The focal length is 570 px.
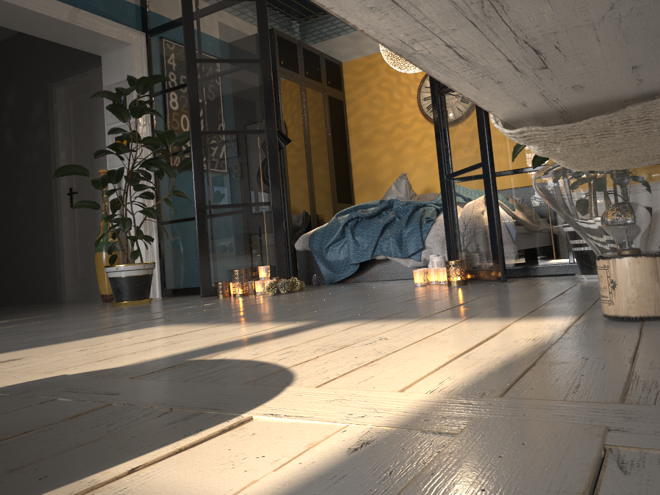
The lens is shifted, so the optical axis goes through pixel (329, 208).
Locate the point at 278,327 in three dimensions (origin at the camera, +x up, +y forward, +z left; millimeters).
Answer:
(-404, 1932, 174)

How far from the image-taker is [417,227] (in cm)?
415

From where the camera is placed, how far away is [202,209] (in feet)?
13.6

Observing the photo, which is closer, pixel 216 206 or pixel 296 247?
pixel 216 206

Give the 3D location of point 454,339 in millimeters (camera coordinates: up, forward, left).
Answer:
(-314, 1369, -298)

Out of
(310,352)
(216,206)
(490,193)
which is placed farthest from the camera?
(216,206)

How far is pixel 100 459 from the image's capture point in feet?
2.30

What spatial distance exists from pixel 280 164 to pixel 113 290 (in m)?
2.25

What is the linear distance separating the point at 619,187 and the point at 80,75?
570 cm

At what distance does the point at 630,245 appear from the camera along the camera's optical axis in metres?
1.39

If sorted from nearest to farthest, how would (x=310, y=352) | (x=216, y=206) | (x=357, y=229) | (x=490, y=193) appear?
(x=310, y=352), (x=490, y=193), (x=216, y=206), (x=357, y=229)

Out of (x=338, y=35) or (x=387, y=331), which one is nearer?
(x=387, y=331)

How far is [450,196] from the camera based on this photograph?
11.7 ft

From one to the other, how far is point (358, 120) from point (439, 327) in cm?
562

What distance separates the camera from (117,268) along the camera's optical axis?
4.06m

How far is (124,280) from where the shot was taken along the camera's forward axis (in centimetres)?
408

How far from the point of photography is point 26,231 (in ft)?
20.2

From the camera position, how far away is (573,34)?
1.23ft

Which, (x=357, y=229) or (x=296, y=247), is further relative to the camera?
(x=296, y=247)

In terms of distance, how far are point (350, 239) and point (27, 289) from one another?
3.87 m

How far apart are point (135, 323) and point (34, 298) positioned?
421 cm

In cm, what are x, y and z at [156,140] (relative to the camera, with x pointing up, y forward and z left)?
(52, 434, 132)

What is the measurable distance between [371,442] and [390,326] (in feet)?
3.41
